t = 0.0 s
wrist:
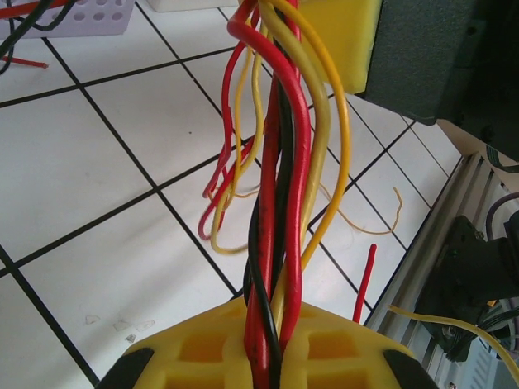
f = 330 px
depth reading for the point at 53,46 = 0.251 m
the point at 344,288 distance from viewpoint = 0.300 m
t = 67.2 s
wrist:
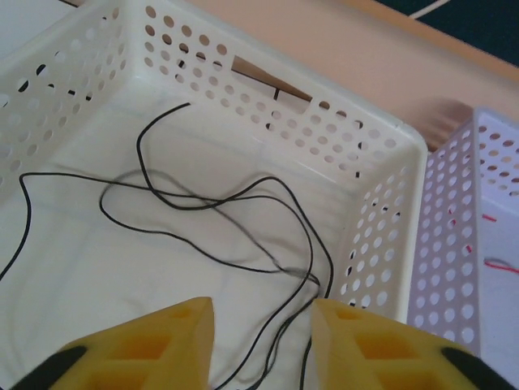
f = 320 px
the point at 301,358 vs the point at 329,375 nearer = the point at 329,375
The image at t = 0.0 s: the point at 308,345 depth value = 0.068 m
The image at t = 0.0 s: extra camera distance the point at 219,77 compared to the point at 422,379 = 0.275 m
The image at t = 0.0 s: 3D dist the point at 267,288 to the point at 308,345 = 0.017 m
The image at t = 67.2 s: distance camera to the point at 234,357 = 0.209 m
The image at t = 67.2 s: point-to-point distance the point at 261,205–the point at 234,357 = 0.115 m
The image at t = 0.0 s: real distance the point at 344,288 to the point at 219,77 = 0.238 m
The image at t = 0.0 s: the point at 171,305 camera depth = 0.216 m
